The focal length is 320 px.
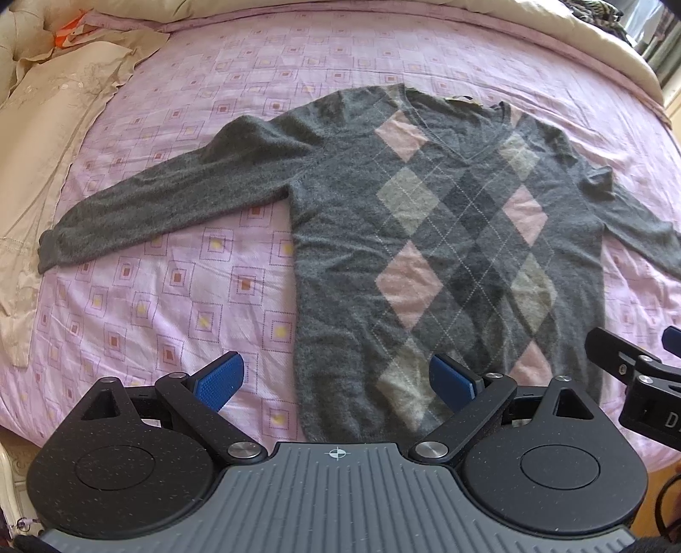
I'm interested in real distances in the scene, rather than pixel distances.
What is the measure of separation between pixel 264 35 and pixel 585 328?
0.70 m

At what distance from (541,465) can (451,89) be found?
1.650 ft

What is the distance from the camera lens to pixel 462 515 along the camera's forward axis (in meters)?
0.04

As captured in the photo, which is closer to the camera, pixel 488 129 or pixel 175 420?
pixel 175 420

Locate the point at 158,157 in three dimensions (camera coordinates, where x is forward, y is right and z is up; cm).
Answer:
(36.4, -24.9, 17.6)

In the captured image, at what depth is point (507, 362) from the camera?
282 mm

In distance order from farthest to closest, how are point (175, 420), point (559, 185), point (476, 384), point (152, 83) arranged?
point (152, 83) > point (559, 185) > point (476, 384) > point (175, 420)

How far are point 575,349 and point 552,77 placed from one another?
1.825 ft

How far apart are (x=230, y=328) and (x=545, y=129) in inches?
20.43

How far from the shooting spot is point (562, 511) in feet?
0.12

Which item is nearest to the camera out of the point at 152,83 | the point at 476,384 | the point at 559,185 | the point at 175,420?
the point at 175,420

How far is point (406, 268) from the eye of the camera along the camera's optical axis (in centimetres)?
30.7

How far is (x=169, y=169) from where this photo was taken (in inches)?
13.84

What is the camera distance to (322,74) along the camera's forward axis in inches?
16.07

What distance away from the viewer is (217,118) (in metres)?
0.38

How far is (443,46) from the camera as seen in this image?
0.45 meters

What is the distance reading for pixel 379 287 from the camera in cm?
30.3

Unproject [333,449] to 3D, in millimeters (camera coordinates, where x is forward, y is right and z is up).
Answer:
(63, -1, -36)

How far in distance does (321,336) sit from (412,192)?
0.604ft

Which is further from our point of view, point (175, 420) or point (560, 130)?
point (560, 130)

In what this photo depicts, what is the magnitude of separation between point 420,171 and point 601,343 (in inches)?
10.90

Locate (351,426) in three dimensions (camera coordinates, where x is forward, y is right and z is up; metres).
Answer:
(0.270, 0.012, -0.130)

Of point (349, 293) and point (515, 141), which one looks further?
point (515, 141)
